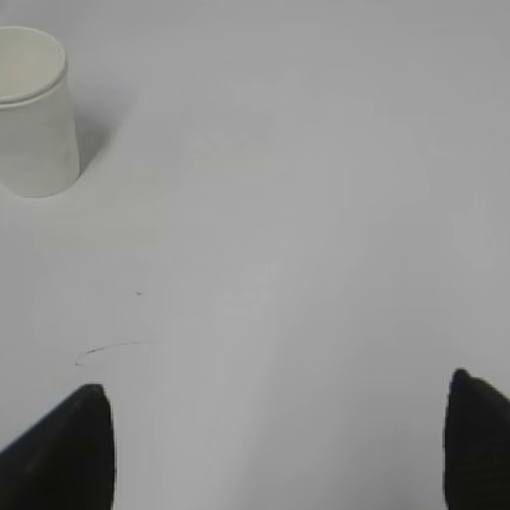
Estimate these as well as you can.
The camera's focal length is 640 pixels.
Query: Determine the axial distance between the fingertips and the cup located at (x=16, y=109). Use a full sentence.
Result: Looking down the gripper's axis, the fingertips are behind the cup located at (x=16, y=109) by 28.8cm.
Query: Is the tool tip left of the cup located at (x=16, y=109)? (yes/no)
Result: no
